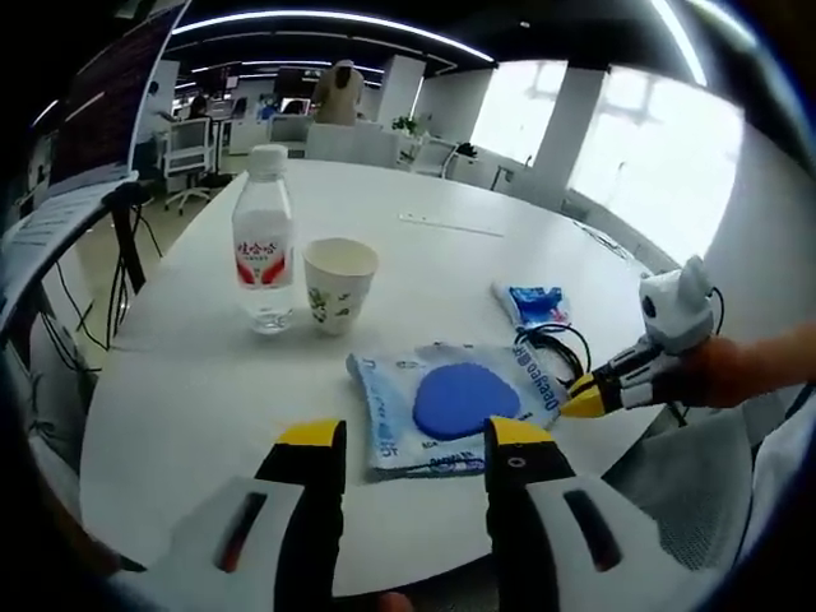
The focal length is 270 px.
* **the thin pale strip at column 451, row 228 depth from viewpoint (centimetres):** 61
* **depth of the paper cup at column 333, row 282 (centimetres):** 22
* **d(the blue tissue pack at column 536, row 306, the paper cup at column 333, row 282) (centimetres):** 31
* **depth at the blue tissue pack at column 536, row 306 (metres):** 0.39
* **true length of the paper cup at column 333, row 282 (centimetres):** 10
